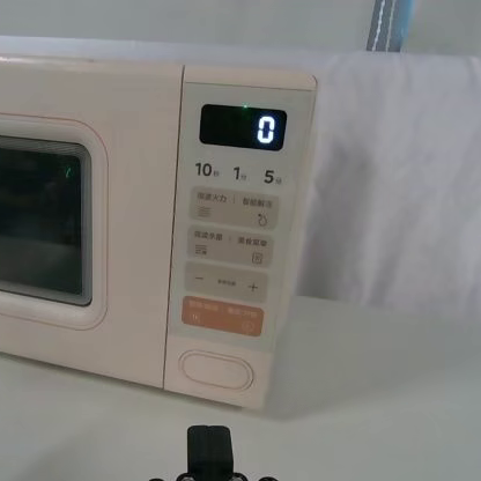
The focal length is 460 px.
The actual length of the button at (211, 369) is close to 6 centimetres.
